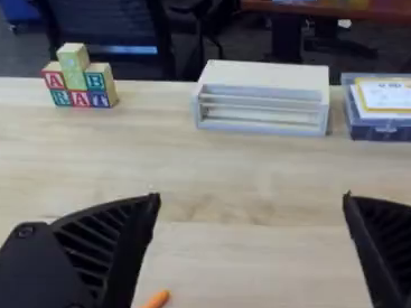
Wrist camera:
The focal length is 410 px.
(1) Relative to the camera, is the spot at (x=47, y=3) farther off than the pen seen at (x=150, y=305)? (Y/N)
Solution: Y.
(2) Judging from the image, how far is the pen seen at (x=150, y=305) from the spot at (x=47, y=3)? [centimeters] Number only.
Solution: 141.5
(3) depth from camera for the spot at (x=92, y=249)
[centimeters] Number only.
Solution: 14.5
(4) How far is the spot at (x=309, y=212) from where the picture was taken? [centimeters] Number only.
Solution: 44.1
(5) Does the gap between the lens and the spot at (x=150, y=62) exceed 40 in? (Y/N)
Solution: Y.
